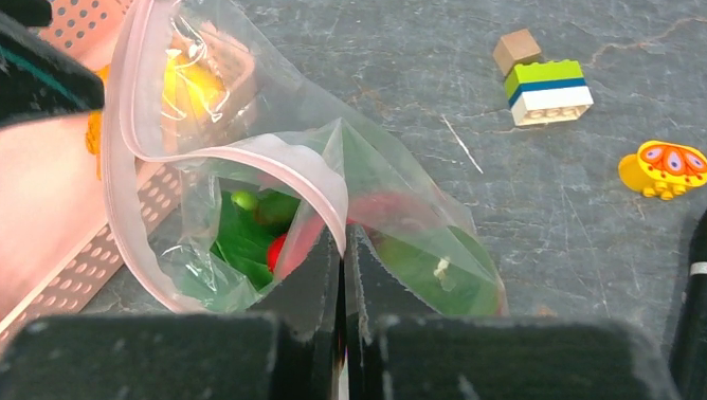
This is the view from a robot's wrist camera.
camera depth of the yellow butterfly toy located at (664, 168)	0.40 m
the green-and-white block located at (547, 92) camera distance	0.42 m
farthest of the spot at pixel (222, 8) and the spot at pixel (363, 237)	The spot at pixel (222, 8)
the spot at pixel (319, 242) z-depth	0.12 m
